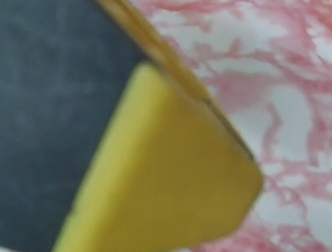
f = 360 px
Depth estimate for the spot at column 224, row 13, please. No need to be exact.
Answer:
39 centimeters
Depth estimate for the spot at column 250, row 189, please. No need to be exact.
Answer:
6 centimeters
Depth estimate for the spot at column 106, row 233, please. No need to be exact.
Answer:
5 centimeters
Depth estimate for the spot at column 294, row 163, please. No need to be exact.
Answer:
27 centimeters
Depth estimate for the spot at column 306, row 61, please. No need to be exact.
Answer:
32 centimeters
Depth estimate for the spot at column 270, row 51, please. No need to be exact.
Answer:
34 centimeters
